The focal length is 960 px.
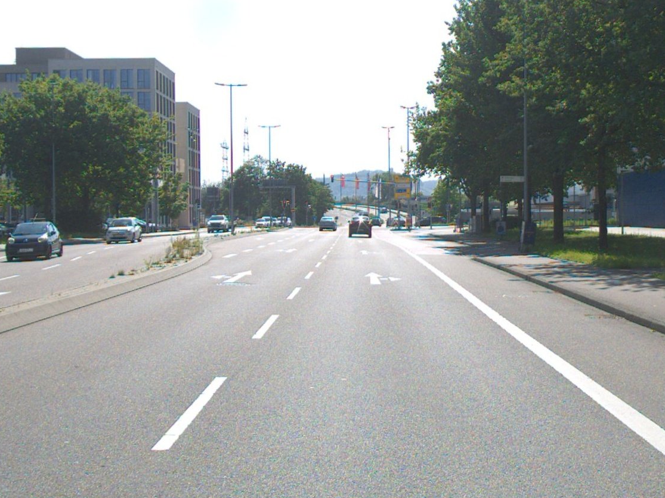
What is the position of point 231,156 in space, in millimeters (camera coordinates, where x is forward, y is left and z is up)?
(68802, 7145, 6304)

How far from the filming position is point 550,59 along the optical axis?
32.2m

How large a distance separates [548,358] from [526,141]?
36804mm

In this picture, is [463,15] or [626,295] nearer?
[626,295]

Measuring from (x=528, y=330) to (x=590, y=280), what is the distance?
9.05 metres

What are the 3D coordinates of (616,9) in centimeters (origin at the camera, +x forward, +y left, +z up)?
(3263, -983, 792)

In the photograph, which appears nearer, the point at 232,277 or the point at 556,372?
the point at 556,372

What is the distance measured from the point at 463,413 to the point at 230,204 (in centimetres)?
6170

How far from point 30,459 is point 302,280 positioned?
57.8 feet

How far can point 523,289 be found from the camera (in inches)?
836

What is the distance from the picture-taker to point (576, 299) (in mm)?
18695

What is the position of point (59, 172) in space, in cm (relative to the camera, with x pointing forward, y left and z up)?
(6711, 1861, 503)

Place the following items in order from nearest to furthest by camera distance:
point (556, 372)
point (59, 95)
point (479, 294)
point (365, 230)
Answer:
point (556, 372) < point (479, 294) < point (59, 95) < point (365, 230)

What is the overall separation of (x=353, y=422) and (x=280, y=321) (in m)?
7.05

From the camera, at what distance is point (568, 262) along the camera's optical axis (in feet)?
97.0

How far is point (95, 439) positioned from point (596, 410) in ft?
12.8

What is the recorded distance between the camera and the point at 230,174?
6878cm

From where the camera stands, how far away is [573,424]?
728cm

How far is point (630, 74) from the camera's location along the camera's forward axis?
30446mm

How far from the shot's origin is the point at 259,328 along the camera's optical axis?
13.8m

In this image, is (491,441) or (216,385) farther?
(216,385)

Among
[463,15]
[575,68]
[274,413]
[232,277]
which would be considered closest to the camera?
[274,413]

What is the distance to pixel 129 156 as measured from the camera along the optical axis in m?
71.7
